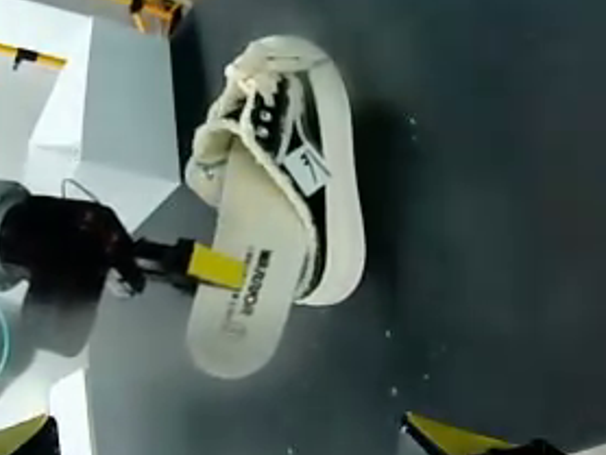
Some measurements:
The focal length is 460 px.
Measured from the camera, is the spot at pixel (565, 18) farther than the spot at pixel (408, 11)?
No.
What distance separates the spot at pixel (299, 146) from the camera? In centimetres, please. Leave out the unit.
34.5
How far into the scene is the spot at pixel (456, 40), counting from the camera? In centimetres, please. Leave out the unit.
32.1
